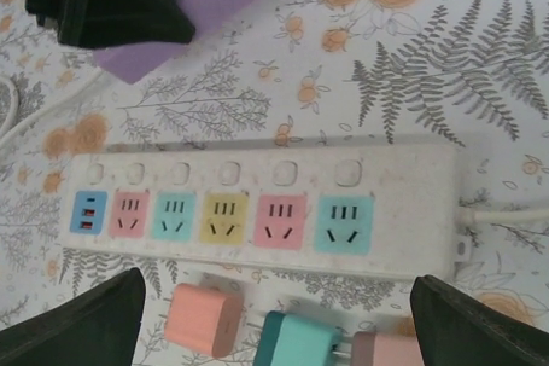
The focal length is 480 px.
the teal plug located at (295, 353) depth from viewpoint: 0.282 m
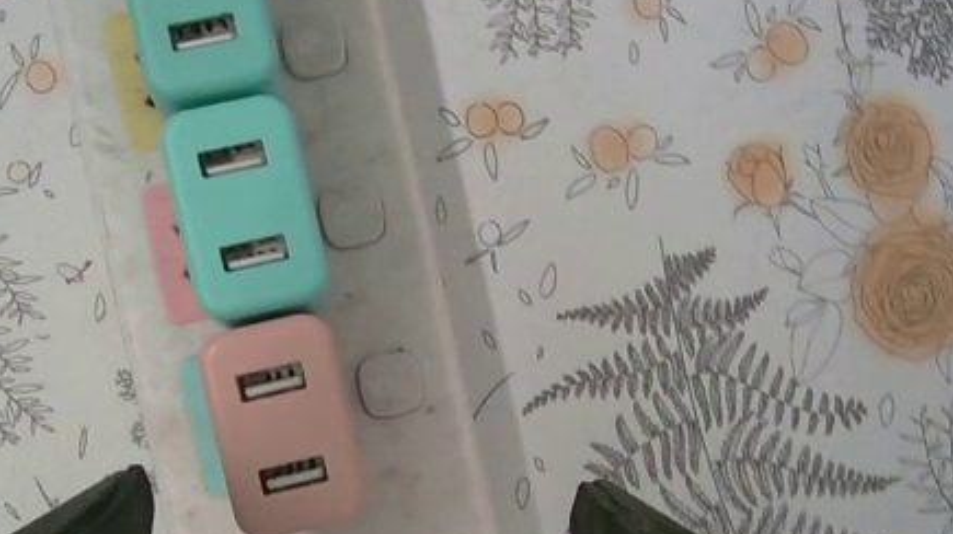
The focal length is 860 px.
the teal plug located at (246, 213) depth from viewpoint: 0.161 m
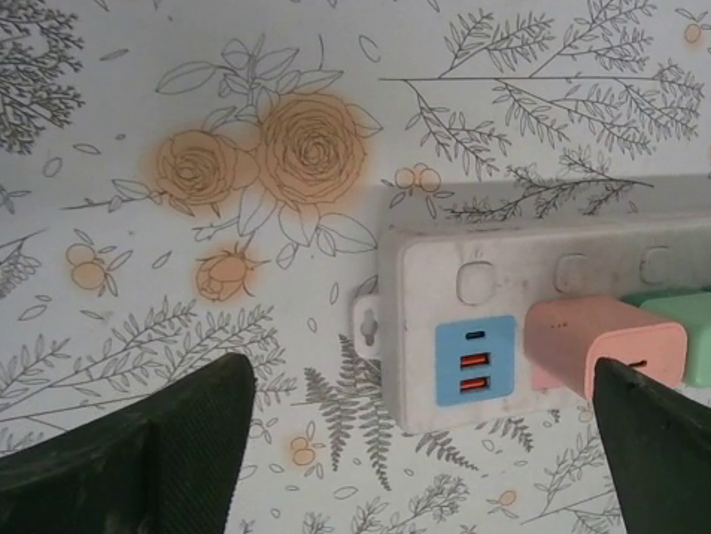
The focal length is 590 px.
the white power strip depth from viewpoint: 0.241 m
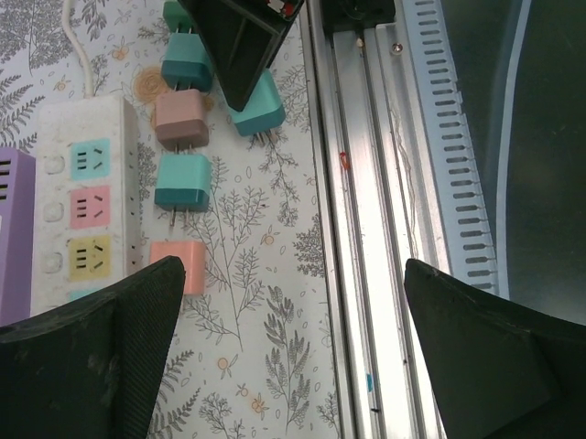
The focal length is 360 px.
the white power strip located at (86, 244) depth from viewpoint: 0.285 m
